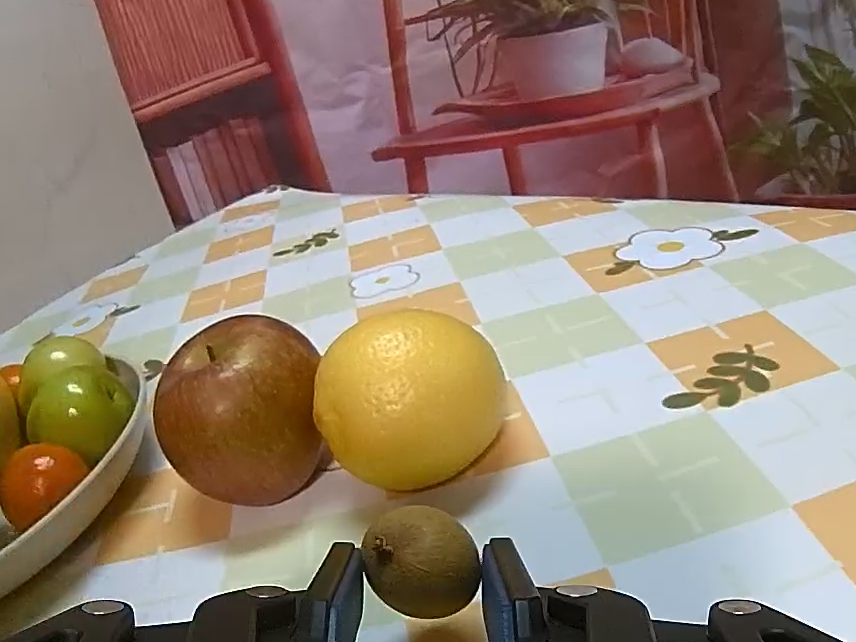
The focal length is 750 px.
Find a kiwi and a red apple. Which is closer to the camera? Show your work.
Kiwi: pixel (419, 557), depth ≈ 14.4 cm
Red apple: pixel (231, 412), depth ≈ 22.6 cm
Depths: 14.4 < 22.6
Closer to the camera: kiwi
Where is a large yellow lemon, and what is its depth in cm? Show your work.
Location: (408, 403)
Endpoints: (314, 400), (503, 400)
Span in the image = 503 - 314 = 189 px
True span ≈ 5.7 cm
Distance from the camera = focal length * true span / span in the image = 750 * 5.7 / 189 = 22.6 cm
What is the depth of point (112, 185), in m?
1.16
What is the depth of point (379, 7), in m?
0.81
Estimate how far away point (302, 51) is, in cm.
82.3
